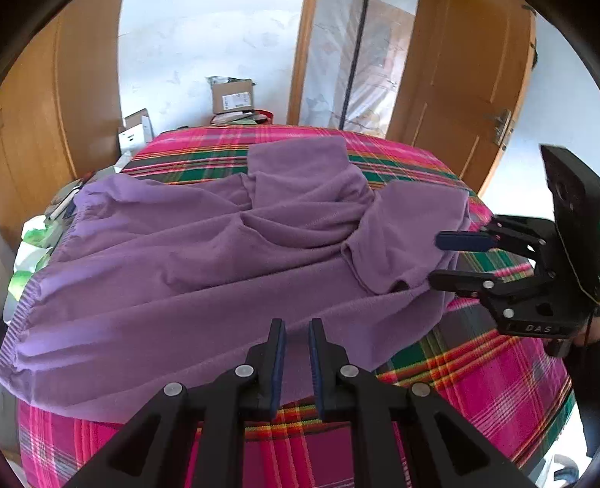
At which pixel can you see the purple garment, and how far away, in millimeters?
(209,264), 168 millimeters

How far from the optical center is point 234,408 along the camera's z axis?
0.06 m

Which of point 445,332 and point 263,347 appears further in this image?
point 445,332

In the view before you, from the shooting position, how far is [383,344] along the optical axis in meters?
0.16

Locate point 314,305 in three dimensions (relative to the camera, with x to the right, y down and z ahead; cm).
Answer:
(1.1, 4.6, 17.2)

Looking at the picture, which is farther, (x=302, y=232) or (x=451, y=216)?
(x=451, y=216)

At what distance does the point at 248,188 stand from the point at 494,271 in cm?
35.6

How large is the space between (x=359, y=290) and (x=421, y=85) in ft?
5.27

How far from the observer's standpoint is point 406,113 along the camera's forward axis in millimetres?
1350

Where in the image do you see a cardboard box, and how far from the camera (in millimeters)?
(234, 96), 931 millimeters

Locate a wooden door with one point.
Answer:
(464, 92)

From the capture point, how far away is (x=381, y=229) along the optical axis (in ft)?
0.73

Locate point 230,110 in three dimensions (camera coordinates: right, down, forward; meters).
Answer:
(-0.331, -0.657, 0.965)

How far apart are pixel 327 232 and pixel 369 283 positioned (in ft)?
0.20

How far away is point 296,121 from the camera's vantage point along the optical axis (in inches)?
48.09

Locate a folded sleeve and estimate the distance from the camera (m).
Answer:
(410, 233), 0.228 m

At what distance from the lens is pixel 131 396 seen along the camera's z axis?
98 mm

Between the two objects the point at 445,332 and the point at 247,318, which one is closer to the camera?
the point at 247,318

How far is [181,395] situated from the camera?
5.9 centimetres

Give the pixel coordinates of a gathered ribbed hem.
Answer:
(22, 312)

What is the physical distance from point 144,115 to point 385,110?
1644 mm

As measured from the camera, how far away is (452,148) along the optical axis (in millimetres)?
957

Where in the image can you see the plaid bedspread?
(502, 381)
